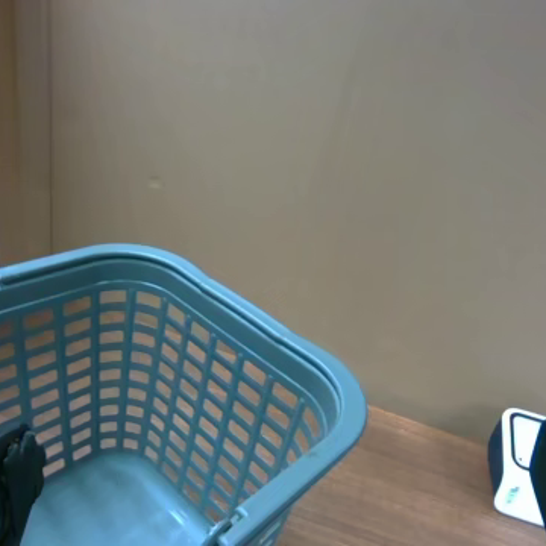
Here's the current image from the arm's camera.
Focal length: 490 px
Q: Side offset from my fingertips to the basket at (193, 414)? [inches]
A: 3.6 inches to the left.
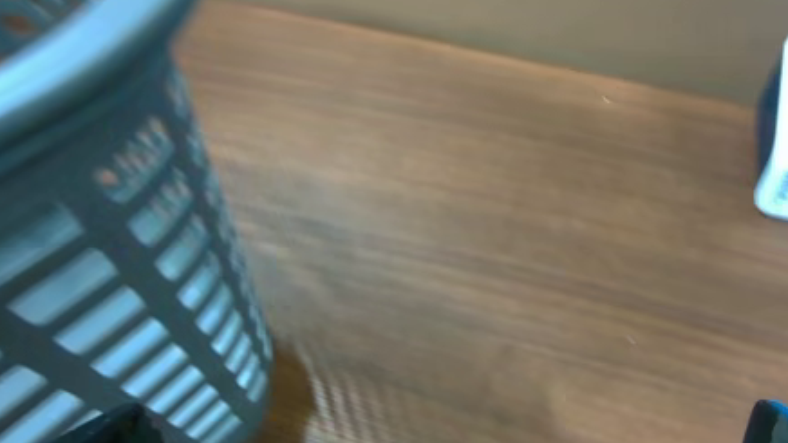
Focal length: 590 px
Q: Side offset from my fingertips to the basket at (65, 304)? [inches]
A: 4.4 inches to the left.
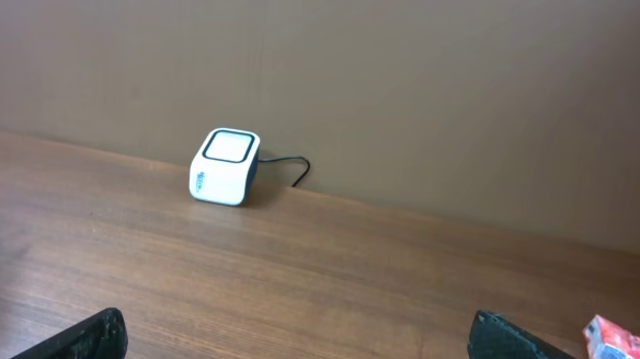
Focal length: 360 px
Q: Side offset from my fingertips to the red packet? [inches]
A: 11.6 inches to the right.
